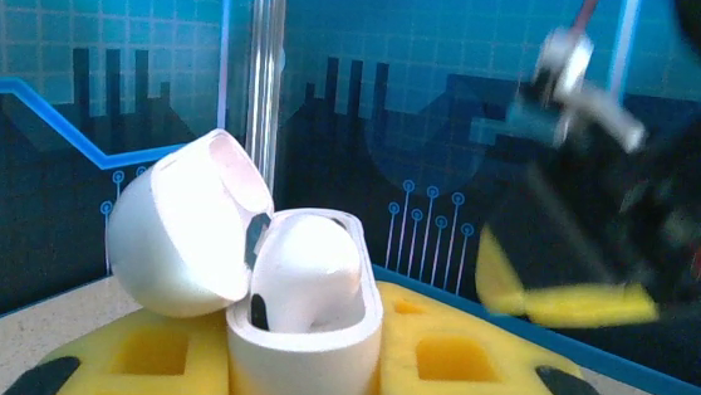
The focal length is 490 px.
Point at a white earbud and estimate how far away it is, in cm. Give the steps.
Location: (305, 273)
Opposite edges: (253, 273), (361, 273)
Size in pixels = 361 − 253 = 108 px
Real size ≈ 1.5 cm
Depth = focal length × real size ÷ size in pixels = 490 × 1.5 ÷ 108 = 6.8 cm
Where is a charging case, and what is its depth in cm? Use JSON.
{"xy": [177, 227], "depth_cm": 6.0}
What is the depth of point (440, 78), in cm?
65.7
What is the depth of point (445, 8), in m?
0.641
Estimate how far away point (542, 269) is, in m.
0.210
